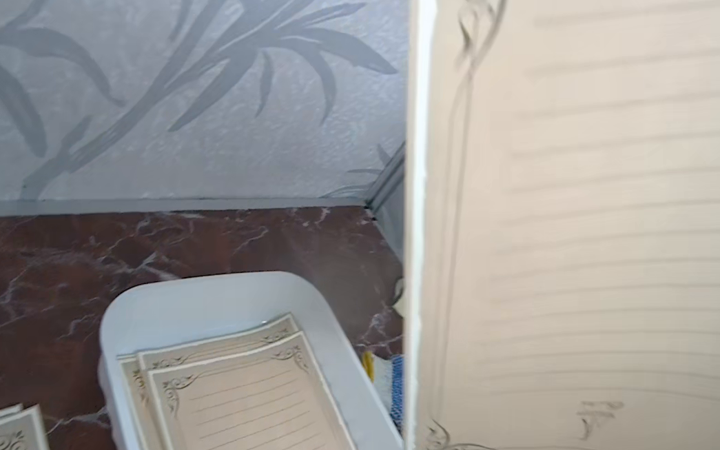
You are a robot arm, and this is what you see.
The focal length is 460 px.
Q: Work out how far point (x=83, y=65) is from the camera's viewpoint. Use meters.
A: The camera is 0.45m from point (x=83, y=65).
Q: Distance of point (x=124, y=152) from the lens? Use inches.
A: Around 21in.
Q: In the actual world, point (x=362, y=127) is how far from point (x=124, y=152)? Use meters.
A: I get 0.39m.
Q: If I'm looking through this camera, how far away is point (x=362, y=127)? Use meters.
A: Around 0.80m.
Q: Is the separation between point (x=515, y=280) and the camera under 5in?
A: Nope
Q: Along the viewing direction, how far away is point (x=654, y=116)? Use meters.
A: It's 0.14m away.
